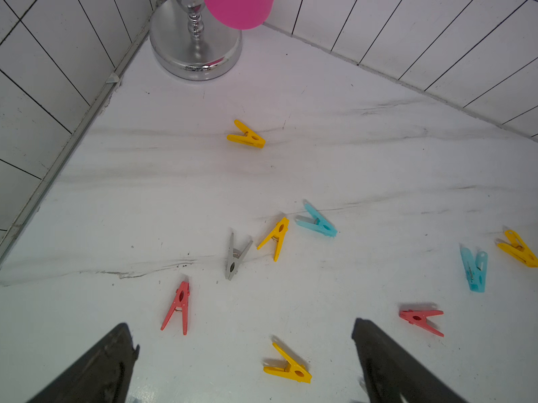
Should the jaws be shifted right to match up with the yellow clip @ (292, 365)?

Yes.

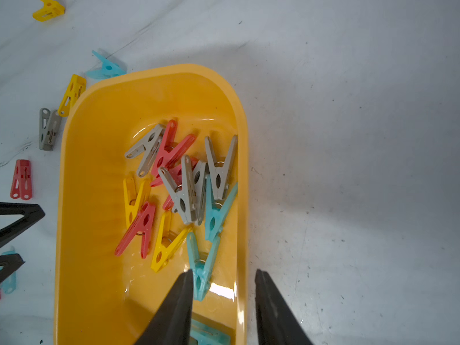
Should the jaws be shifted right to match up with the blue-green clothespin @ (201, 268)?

No.

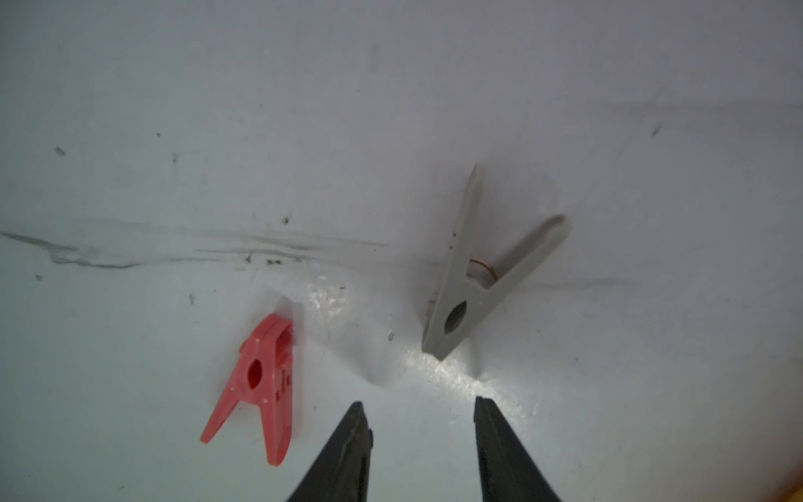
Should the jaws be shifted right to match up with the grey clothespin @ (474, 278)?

Yes.

